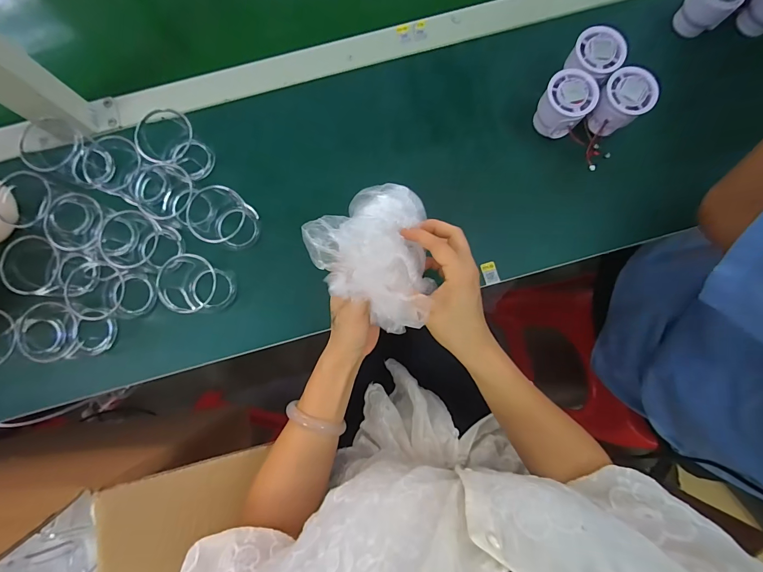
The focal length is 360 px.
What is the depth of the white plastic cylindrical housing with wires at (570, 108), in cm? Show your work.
Edges: (584, 71), (548, 138)
Real size ≈ 8.4 cm
Size in the image = √((584 - 548)² + (138 - 71)²) = 76 px
Depth = focal length × real size / size in the image = 360 × 8.4 / 76 = 39.8 cm
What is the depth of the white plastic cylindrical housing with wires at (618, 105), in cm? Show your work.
Edges: (586, 124), (656, 80)
Real size ≈ 9.0 cm
Size in the image = √((656 - 586)² + (124 - 80)²) = 83 px
Depth = focal length × real size / size in the image = 360 × 9.0 / 83 = 39.0 cm
